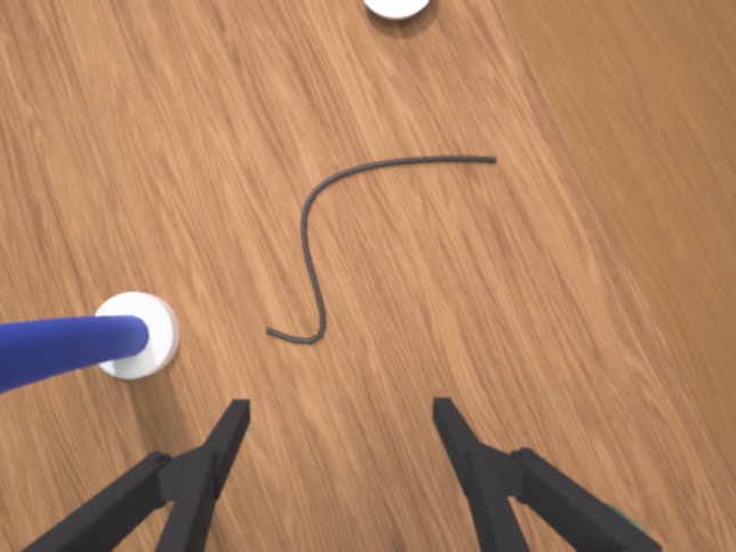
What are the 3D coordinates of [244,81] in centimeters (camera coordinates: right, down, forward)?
(-14.2, -22.2, 46.9)

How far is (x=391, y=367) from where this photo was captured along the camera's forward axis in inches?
17.28

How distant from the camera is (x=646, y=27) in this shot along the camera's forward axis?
56.09 inches

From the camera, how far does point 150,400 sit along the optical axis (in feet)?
1.429

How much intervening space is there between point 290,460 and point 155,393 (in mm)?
161

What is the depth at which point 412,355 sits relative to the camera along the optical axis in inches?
17.32

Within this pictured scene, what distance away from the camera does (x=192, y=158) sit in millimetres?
461

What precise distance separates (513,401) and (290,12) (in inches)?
19.57

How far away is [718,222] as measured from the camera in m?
1.363

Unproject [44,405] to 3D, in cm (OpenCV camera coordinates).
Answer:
(-35.2, 14.1, 43.5)

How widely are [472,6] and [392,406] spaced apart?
1.481ft

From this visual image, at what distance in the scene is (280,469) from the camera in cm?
42.9

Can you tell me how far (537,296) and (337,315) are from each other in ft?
0.693

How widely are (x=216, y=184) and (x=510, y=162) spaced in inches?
12.73

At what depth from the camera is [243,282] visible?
17.61 inches

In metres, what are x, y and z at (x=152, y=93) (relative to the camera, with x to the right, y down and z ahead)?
(-0.249, -0.210, 0.468)

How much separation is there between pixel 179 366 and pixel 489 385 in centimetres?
32.8

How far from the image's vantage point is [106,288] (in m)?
0.447
